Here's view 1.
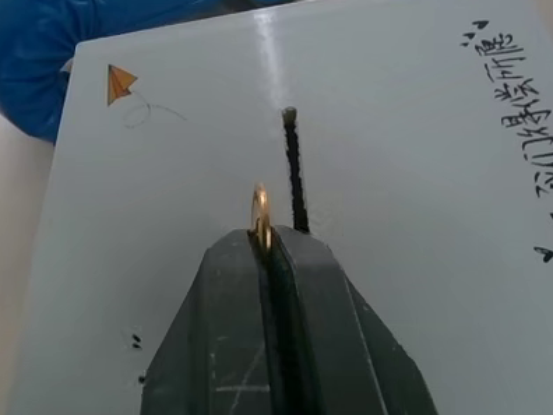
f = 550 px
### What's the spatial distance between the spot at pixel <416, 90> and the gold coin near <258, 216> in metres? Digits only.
0.053

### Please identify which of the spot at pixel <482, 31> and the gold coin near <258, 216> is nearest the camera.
gold coin near <258, 216>

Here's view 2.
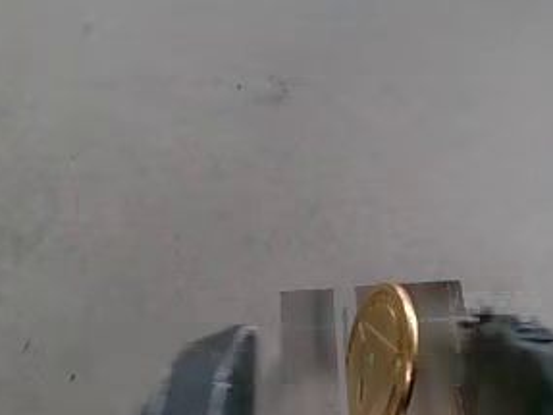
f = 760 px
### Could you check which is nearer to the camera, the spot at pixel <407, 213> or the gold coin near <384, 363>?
gold coin near <384, 363>

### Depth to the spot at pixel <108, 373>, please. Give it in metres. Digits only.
0.128

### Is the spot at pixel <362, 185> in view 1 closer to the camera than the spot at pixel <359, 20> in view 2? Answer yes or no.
yes

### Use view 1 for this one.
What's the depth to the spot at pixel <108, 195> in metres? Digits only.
0.131

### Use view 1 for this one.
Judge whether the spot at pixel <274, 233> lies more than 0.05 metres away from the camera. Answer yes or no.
yes

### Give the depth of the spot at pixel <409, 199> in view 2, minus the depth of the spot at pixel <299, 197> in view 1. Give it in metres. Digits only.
0.028

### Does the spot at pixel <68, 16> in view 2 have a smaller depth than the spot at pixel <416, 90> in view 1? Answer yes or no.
no

